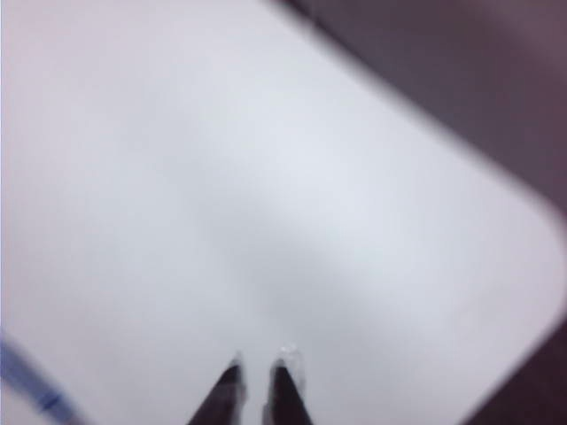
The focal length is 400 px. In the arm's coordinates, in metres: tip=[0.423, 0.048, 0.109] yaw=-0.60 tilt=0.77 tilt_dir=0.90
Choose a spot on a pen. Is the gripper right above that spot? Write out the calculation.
Pen: pixel (26, 380)
Spot straight below the gripper: (258, 326)
Gap right in the image: about -0.132 m
Gap up in the image: about -0.031 m
Image right, in the arm's axes = (cos(yaw), sin(yaw)) = (cos(-0.60), sin(-0.60)) = (0.825, -0.565)
Image up, in the arm's axes = (-sin(yaw), cos(yaw)) = (0.565, 0.825)
Move = gap right * image right + gap up * image up = -0.132 * (0.825, -0.565) + (-0.031) * (0.565, 0.825) = (-0.126, 0.049) m
Target = tip + move = (0.423, 0.048) + (-0.126, 0.049) = (0.297, 0.097) m
Length of the move = sqrt((-0.126)^2 + 0.049^2) = 0.135 m
Lined up (within 0.02 m)? 0.135 >= 0.02, so no
